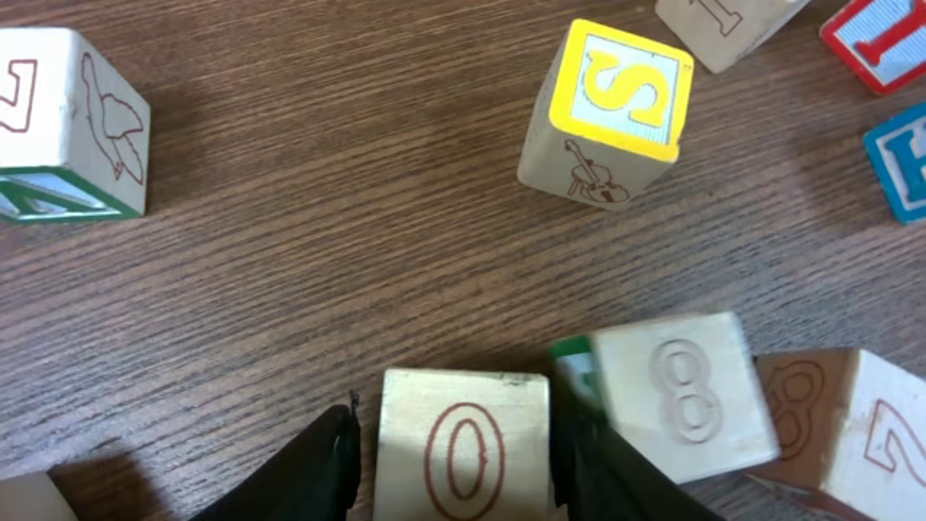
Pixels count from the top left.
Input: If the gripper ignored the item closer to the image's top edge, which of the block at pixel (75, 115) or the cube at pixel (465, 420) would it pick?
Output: the cube
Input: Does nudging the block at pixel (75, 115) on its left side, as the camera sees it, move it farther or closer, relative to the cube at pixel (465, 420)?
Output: closer
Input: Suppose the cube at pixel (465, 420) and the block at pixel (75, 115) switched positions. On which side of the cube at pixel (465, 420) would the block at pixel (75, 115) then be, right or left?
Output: right
